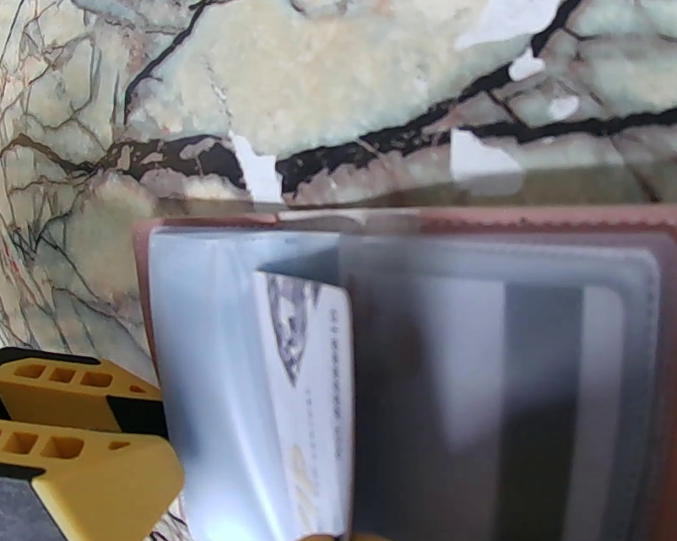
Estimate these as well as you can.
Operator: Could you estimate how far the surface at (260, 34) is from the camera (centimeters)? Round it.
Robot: 14 centimeters.
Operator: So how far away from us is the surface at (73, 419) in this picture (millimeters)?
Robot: 164 millimeters.
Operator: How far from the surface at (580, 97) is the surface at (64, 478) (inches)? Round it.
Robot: 5 inches.
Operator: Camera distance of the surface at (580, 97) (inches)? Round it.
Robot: 4 inches.
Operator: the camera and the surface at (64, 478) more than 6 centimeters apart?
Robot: Yep.
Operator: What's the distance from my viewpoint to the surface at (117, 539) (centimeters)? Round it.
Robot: 13 centimeters.
